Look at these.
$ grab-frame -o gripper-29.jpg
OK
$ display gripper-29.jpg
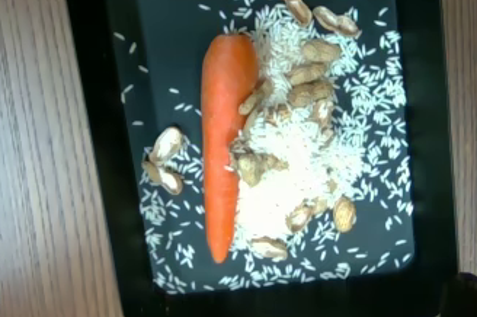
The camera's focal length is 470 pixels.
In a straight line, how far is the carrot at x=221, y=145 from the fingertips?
About 6.7in.
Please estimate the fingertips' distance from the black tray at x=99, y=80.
About 8.1in.
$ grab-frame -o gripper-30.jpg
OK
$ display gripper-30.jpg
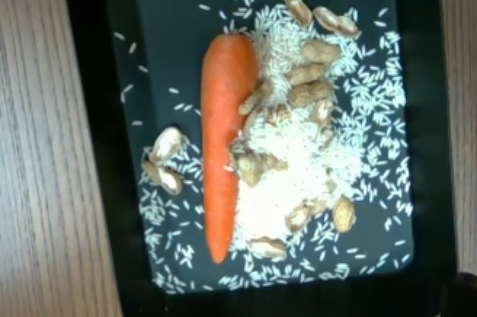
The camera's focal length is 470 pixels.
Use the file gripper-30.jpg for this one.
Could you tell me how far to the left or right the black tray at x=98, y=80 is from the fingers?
2.8in to the left.
